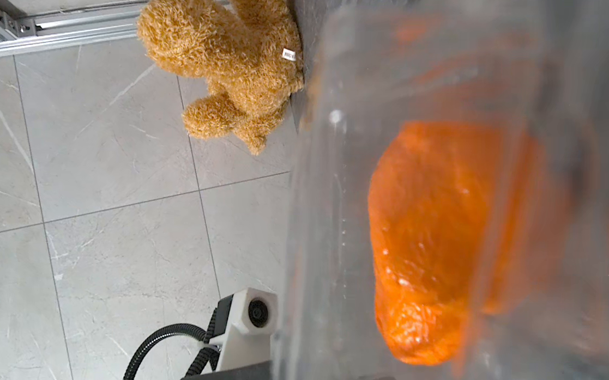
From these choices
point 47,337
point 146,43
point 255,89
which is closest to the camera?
point 146,43

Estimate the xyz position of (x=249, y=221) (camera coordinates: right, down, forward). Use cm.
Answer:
(-9.4, 5.2, 62.6)

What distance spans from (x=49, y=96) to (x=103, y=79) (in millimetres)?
88

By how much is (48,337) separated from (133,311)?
0.13 meters

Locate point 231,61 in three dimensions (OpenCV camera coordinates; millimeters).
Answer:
(-73, -120, 372)

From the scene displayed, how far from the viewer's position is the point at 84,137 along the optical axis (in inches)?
23.62

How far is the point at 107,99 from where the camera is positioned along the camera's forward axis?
61.0 centimetres

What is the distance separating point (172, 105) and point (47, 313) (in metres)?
0.37

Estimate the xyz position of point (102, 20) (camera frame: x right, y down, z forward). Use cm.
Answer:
(-32.8, -25.6, 59.9)

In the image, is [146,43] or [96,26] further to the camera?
[96,26]

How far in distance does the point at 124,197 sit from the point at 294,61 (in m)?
0.37

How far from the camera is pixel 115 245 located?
59.3 centimetres

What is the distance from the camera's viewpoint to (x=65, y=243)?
583 millimetres

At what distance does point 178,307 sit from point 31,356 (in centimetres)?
23.0

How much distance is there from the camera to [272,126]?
21.59 inches

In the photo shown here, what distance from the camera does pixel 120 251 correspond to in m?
0.59

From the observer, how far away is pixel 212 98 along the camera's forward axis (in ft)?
1.49

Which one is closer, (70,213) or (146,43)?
(146,43)

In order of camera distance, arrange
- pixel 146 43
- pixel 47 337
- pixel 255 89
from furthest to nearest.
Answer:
1. pixel 47 337
2. pixel 255 89
3. pixel 146 43

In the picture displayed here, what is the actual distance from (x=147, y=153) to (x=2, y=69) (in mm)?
256

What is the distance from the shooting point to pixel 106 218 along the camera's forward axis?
1.950 ft

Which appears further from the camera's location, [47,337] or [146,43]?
[47,337]

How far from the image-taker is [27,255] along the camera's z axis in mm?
573
